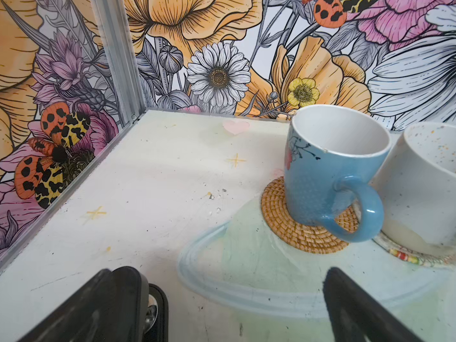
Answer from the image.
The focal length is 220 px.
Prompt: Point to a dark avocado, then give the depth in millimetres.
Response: can't see any dark avocado

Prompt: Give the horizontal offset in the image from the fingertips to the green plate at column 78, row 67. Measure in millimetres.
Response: not in view

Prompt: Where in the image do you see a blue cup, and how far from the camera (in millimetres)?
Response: column 330, row 173, 174 mm

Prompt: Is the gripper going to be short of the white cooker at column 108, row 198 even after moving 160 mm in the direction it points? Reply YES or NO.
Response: no white cooker in this image

